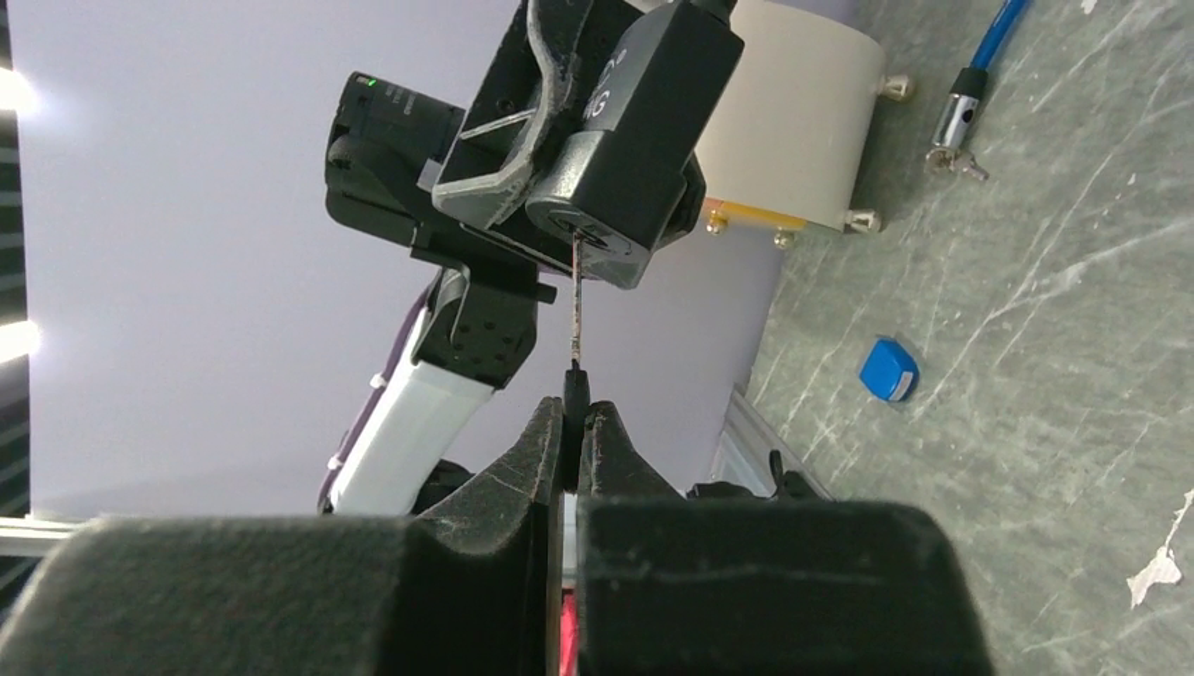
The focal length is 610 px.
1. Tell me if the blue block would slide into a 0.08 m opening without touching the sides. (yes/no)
Yes
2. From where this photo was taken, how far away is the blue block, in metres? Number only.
0.517
